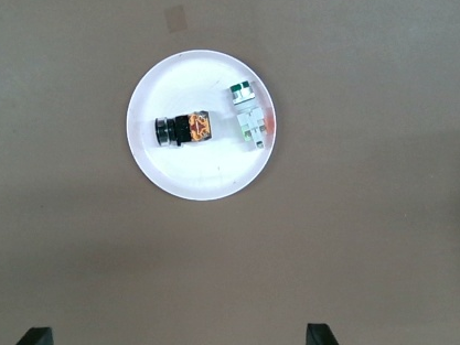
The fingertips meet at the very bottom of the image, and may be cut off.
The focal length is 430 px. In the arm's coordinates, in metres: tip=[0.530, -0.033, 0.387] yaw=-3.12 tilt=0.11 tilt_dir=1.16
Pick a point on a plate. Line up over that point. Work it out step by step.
Plate: at (192, 81)
Where the gripper would land: (216, 163)
Error right in the image ~ -0.028 m
Error up in the image ~ 0.105 m
Image right, in the arm's axes = (cos(yaw), sin(yaw)) = (cos(-3.12), sin(-3.12)) = (-1.000, -0.022)
Image up, in the arm's axes = (-sin(yaw), cos(yaw)) = (0.022, -1.000)
Move = error right * image right + error up * image up = -0.028 * (-1.000, -0.022) + 0.105 * (0.022, -1.000) = (0.030, -0.104) m
Target = tip + move = (0.530, -0.033) + (0.030, -0.104) = (0.560, -0.137) m
Length of the move = sqrt(0.030**2 + (-0.104)**2) = 0.108 m
Lined up before moving (within 0.02 m)? 0.108 >= 0.02, so no
